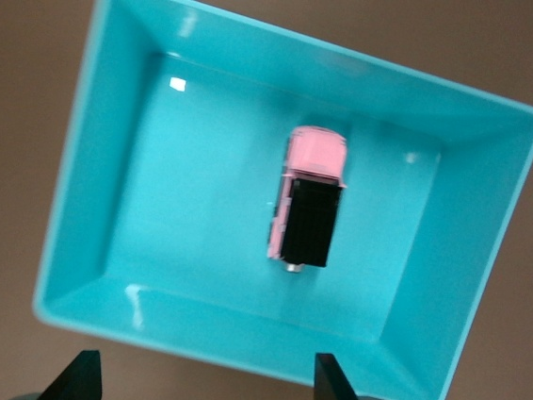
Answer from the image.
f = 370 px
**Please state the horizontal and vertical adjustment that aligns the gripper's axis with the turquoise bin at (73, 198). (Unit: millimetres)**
109 to the left / 69 up

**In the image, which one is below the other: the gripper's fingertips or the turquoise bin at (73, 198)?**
the gripper's fingertips

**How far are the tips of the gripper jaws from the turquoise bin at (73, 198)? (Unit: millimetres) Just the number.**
174

